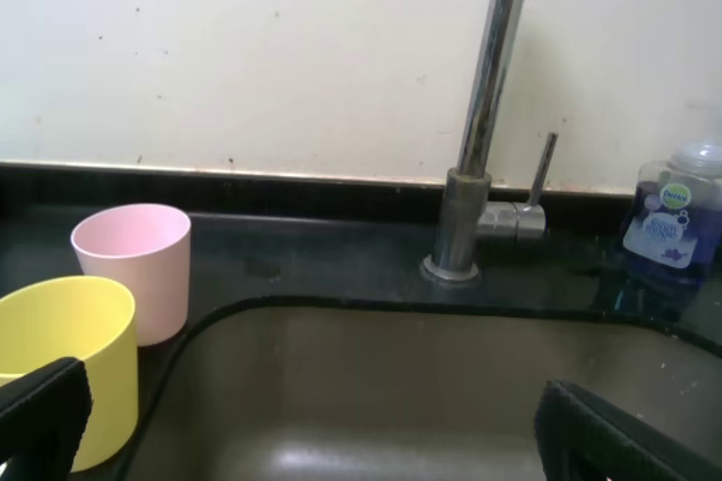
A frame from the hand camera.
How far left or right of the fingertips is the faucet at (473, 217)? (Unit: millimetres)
Right: 112 mm.
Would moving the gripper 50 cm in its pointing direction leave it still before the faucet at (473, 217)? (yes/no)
No.
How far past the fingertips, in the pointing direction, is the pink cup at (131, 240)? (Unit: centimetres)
19.8 cm.
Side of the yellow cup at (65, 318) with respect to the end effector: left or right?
Left.
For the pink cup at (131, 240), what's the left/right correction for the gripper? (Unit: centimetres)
Left: 14.6 cm.
